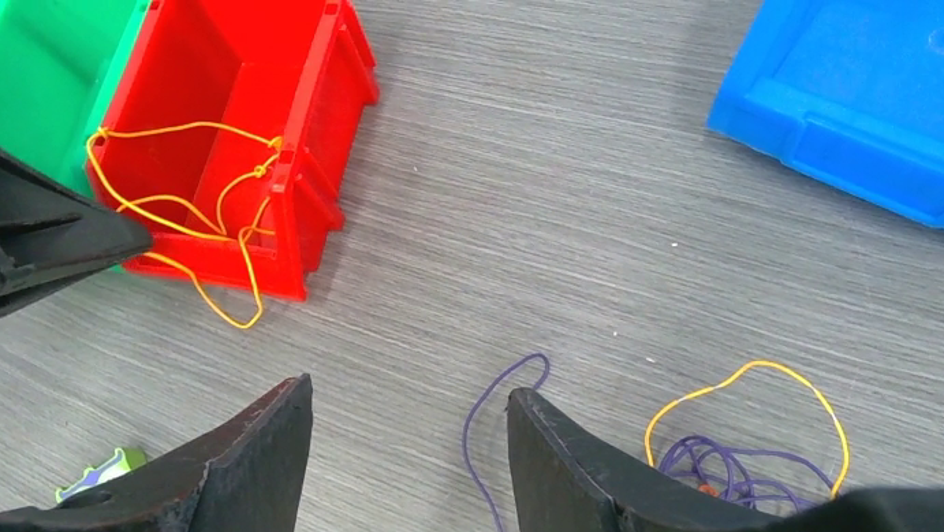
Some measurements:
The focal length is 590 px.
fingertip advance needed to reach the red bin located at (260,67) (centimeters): 31
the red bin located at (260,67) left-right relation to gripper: left
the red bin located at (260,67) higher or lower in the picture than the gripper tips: higher
